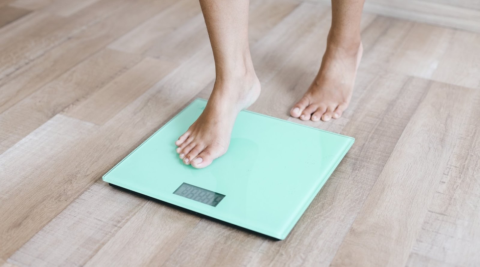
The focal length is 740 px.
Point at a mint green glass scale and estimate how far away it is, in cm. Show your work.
Pixel: (241, 174)
Endpoints: (103, 176), (337, 164)
Span in the image = sqrt((337 - 103)^2 + (176 - 164)^2) = 234 px
Real span: about 37.9 cm
Depth = focal length * real span / span in the image = 740 * 37.9 / 234 = 119.9 cm
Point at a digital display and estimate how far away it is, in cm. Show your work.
Pixel: (199, 194)
Endpoints: (176, 189), (221, 200)
Span in the image = sqrt((221 - 176)^2 + (200 - 189)^2) = 46 px
Real span: about 7.2 cm
Depth = focal length * real span / span in the image = 740 * 7.2 / 46 = 115.8 cm
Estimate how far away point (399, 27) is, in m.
1.728
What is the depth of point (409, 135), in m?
1.312
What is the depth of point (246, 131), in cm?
130.1
